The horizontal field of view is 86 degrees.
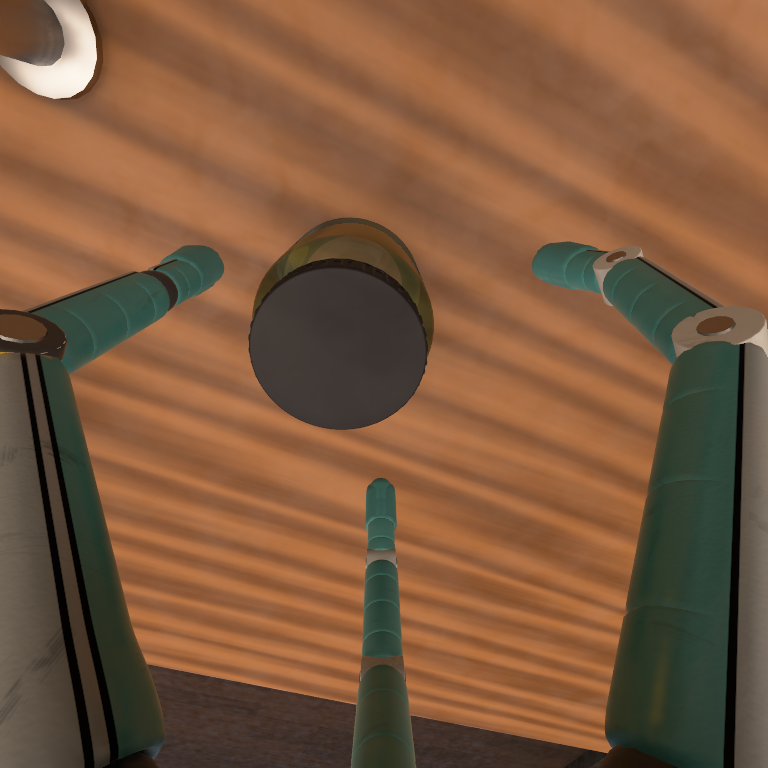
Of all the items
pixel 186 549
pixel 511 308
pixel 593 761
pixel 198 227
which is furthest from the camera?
pixel 593 761

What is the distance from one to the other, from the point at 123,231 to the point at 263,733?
9.853 feet

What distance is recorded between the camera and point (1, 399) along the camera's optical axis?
2.43 inches

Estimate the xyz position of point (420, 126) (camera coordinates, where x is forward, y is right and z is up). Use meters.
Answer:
(0.248, 0.022, 0.156)

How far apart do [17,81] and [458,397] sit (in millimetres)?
340

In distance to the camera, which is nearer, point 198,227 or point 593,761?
point 198,227

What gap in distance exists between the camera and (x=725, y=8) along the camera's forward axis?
0.735ft

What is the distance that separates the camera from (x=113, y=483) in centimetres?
37.4

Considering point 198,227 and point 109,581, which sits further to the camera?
point 198,227

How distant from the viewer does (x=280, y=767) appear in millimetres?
2556

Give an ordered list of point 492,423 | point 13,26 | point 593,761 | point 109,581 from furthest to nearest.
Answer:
point 593,761
point 492,423
point 13,26
point 109,581

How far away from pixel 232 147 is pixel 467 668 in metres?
0.615

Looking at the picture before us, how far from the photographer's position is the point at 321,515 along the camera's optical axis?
39.7cm

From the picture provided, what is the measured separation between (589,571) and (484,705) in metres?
0.290

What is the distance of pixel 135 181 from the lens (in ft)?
0.851

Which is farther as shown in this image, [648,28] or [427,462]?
[427,462]

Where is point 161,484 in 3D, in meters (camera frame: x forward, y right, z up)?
(0.376, -0.204, -0.092)

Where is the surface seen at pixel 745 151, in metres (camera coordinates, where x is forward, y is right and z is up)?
(0.256, 0.227, 0.146)

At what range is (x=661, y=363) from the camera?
0.325 m

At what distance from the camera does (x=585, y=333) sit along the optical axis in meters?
0.312

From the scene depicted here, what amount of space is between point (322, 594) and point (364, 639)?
343mm

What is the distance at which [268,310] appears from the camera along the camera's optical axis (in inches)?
6.95

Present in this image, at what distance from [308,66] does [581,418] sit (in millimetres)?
320
